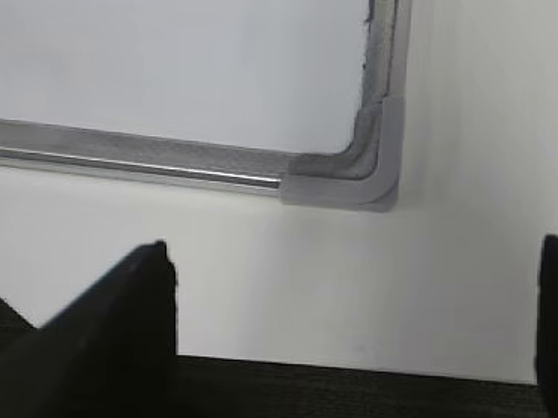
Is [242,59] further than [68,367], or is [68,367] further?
[242,59]

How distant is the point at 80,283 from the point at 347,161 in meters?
0.118

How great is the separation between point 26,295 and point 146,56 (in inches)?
4.27

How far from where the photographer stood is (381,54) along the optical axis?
0.312 meters

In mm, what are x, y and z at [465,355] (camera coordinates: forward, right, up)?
(295, 74, -59)

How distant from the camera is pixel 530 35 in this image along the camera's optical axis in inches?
12.61

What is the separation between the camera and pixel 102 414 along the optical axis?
0.095 meters

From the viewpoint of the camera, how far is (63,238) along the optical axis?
1.037ft

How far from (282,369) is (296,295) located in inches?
1.13

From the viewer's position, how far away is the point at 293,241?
0.309m

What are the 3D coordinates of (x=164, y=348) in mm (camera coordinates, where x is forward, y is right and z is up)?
(116, -17, -21)

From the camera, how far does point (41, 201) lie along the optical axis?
1.048ft

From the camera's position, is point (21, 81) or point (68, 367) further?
point (21, 81)

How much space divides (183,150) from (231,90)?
33 millimetres

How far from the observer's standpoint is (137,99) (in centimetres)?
31.7

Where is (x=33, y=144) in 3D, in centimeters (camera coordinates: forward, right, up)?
(31.3, -9.9, 2.7)

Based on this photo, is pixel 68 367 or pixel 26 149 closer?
pixel 68 367

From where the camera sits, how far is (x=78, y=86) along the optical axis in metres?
0.320

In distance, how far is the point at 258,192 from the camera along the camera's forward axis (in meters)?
0.308

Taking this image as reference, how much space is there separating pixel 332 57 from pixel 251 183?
0.215 ft

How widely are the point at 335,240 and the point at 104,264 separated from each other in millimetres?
94
